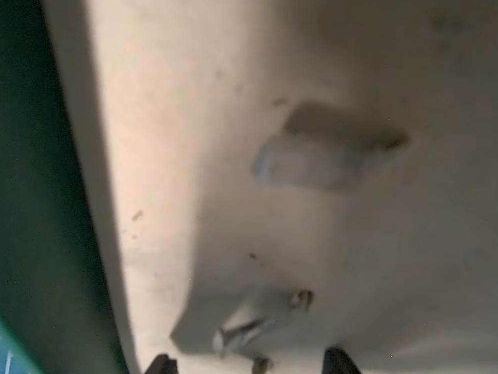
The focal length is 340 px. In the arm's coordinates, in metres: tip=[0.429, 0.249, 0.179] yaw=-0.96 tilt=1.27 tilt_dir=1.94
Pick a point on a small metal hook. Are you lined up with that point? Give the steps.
Small metal hook: at (249, 323)
Going straight down, the gripper lands at: (243, 365)
Gap right in the image ≈ 0.005 m
Gap up in the image ≈ 0.016 m
Image right, in the arm's axes = (cos(yaw), sin(yaw)) = (cos(-0.96), sin(-0.96)) = (0.574, -0.819)
Image up, in the arm's axes = (-sin(yaw), cos(yaw)) = (0.819, 0.574)
Move = gap right * image right + gap up * image up = 0.005 * (0.574, -0.819) + 0.016 * (0.819, 0.574) = (0.016, 0.005) m
Goal = tip + move = (0.429, 0.249) + (0.016, 0.005) = (0.445, 0.254) m
Length of the move = sqrt(0.016^2 + 0.005^2) = 0.017 m
Lined up (within 0.02 m)? 0.017 < 0.02, so yes
